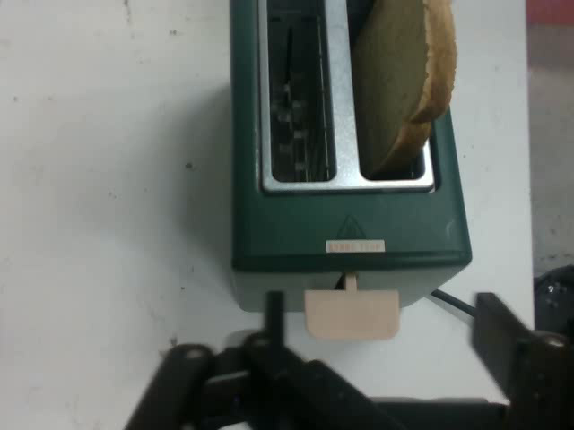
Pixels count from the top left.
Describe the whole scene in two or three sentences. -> A dark green toaster with a silver-rimmed top sits on a white, speckled surface. A slice of bread sticks out of its right slot, while the left slot is empty. Black gripper fingers reach in from the bottom of the view, near a pale lever on the front of the toaster.
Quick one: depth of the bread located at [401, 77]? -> 27.8 cm
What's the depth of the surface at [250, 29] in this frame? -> 31.4 cm
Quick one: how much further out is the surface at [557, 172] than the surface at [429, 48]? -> 115.8 cm
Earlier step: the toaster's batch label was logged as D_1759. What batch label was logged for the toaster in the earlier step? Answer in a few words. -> It was D_1759.
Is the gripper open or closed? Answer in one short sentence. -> The gripper is open.
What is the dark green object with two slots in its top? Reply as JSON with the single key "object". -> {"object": "toaster"}
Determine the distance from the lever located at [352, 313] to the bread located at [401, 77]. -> 12.4 cm
